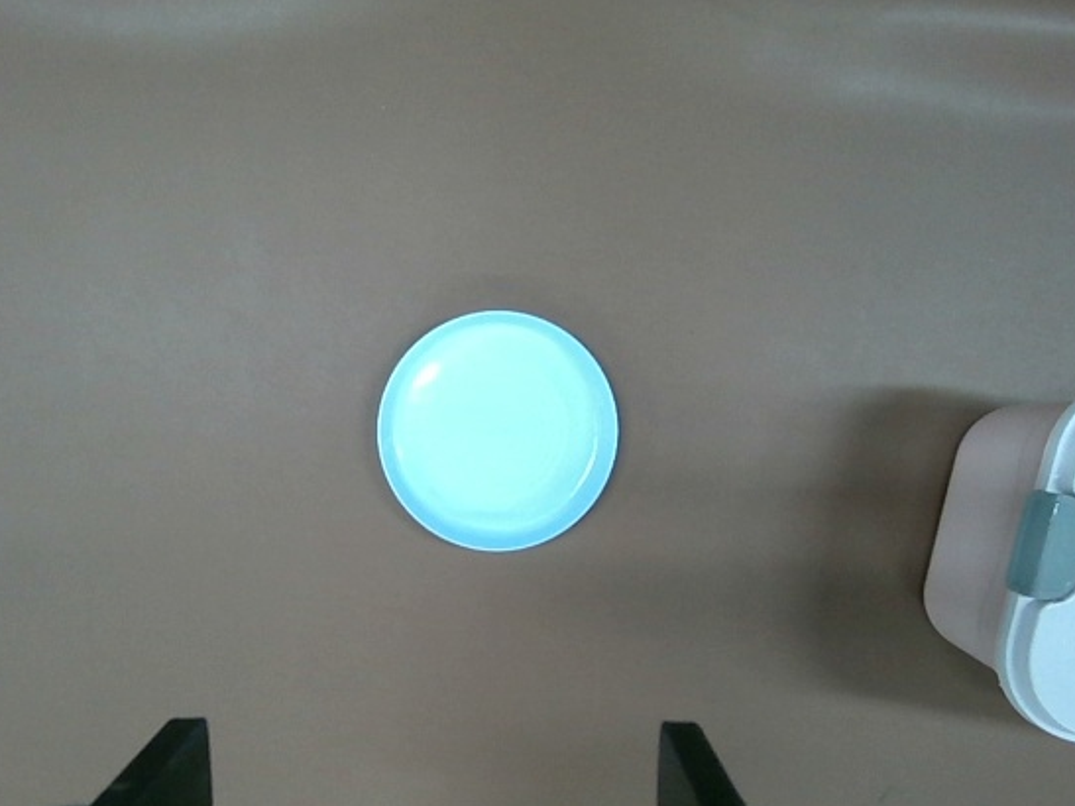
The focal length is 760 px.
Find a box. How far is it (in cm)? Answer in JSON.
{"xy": [1046, 567], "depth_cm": 45.6}
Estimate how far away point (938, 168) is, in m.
0.585
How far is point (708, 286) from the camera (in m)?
0.595
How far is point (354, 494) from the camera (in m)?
0.613
